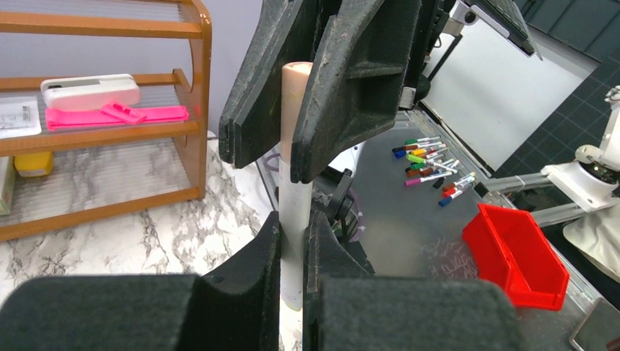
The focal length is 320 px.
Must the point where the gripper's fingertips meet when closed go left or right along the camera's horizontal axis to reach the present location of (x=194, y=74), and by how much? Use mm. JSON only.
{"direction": "left", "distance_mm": 144}

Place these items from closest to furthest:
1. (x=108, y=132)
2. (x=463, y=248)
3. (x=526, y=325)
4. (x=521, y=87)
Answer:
(x=108, y=132)
(x=526, y=325)
(x=463, y=248)
(x=521, y=87)

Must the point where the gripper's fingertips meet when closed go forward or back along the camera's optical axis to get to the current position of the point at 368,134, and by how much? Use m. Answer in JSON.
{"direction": "back", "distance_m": 0.024}

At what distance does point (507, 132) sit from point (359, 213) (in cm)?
205.4

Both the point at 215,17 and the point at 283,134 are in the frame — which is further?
the point at 215,17

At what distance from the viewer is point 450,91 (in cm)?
257.0

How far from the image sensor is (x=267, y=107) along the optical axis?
87mm

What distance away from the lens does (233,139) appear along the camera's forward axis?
8.0 cm

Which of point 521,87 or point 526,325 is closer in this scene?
point 526,325

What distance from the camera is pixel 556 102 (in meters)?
1.907

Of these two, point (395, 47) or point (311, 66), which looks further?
point (395, 47)

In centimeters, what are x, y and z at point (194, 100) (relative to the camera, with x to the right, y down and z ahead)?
(-16.1, -10.7, 42.8)

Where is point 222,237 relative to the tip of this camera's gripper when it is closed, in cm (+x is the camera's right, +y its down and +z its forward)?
(-13.7, 7.4, 35.6)

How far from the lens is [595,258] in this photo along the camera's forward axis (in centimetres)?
80.4

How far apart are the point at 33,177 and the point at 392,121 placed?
57.8cm

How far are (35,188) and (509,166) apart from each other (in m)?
2.281

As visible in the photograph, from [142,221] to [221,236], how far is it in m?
0.122

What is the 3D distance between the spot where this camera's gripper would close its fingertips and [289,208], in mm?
36

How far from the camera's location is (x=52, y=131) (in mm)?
370

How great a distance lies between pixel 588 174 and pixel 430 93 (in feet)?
6.912

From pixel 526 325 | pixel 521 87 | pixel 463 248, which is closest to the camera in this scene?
pixel 526 325

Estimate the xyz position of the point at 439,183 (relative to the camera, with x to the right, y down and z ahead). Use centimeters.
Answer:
(29.7, 0.9, 74.2)

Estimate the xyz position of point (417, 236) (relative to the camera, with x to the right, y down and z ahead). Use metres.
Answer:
(0.204, 0.111, 0.617)

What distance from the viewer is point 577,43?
1.746 m

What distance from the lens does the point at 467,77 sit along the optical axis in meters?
2.416

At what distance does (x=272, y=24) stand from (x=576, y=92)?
2.204 metres

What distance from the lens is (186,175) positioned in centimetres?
57.0
